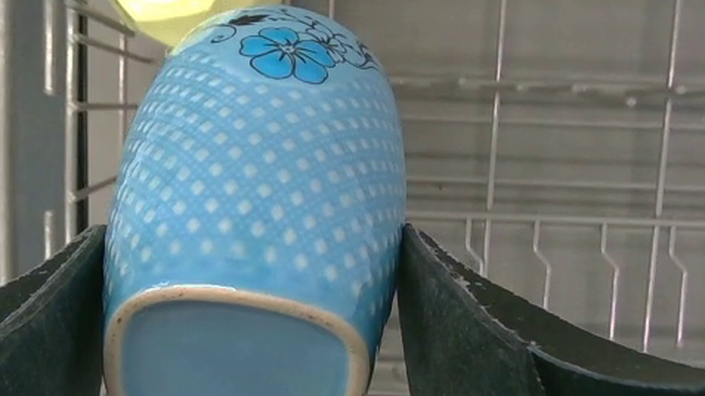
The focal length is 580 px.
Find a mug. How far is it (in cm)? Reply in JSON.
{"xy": [259, 232], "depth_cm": 10.5}
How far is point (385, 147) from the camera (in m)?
0.139
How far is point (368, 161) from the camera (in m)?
0.128
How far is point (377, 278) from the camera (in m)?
0.115
